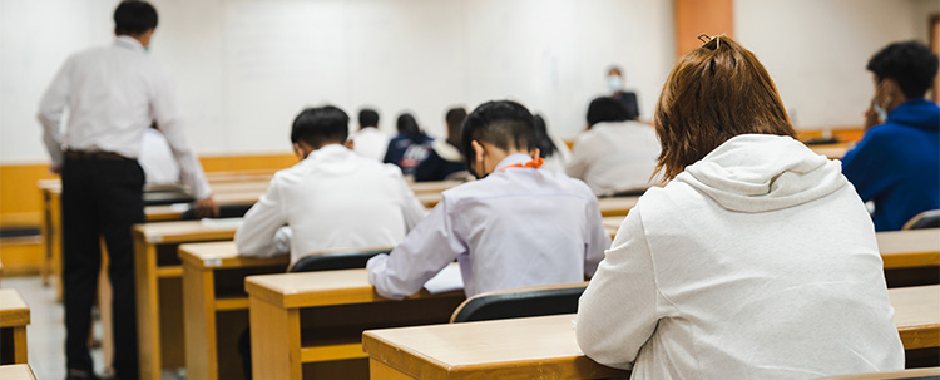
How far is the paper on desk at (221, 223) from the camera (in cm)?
393.8
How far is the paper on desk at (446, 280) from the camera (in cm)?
257.8
